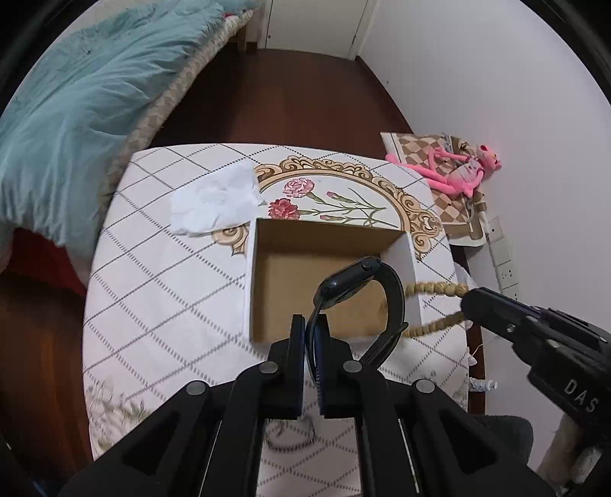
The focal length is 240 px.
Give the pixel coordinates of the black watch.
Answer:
[367, 294]

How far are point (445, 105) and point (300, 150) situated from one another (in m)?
0.974

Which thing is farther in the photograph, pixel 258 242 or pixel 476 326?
pixel 476 326

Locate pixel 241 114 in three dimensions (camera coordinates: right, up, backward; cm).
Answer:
(-33.4, 74.0, -99.5)

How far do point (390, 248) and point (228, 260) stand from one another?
20.2 cm

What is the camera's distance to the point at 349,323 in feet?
0.888

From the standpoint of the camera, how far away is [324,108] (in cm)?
112.8

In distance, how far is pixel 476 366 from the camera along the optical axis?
2.215 ft

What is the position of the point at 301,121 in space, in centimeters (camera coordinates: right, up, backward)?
(-2.8, 70.4, -104.4)

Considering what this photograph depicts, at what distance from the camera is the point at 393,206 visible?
0.356 metres

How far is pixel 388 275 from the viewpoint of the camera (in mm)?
121

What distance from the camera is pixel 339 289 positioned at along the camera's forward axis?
0.112 metres

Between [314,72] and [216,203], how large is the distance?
1.671 metres

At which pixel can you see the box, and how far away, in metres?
[264, 291], 0.266 metres

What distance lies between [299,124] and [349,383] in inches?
47.28

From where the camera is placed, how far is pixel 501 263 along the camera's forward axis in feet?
2.056

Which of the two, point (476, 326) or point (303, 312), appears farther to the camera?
point (476, 326)

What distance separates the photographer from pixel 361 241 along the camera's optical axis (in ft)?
0.894

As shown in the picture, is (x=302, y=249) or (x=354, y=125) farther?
(x=354, y=125)
